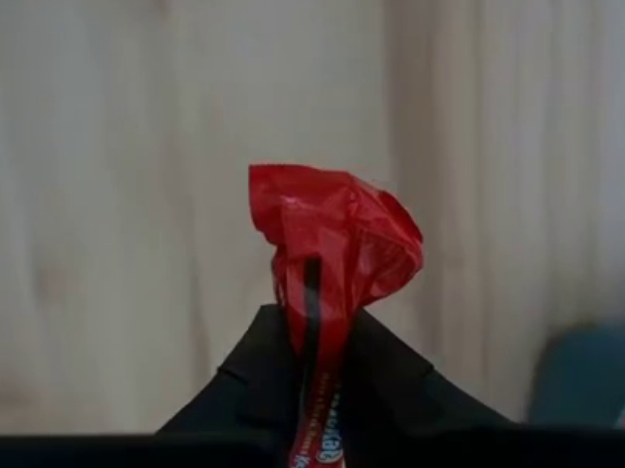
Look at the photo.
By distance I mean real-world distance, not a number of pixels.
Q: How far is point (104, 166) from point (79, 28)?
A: Around 2.8 in.
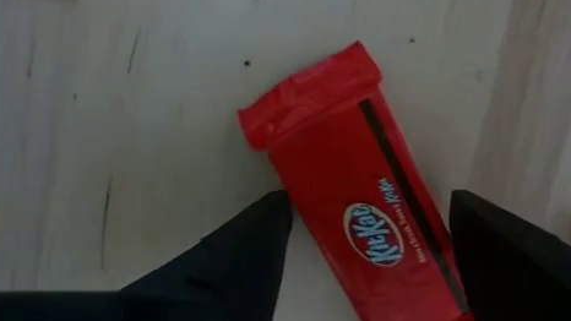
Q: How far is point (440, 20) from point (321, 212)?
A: Around 2.4 in.
